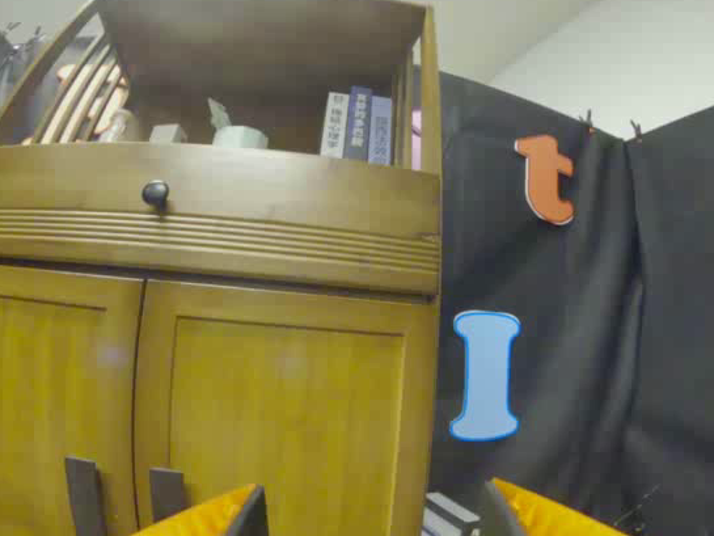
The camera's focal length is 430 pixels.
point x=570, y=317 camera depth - 1003 millimetres.
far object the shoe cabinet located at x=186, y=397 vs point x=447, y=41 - Point x=447, y=41.
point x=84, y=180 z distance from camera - 374 millimetres.
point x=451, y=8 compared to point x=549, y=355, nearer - Point x=549, y=355.
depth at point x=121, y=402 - 324 millimetres.
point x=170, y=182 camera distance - 393 millimetres.
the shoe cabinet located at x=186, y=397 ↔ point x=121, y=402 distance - 66 millimetres.
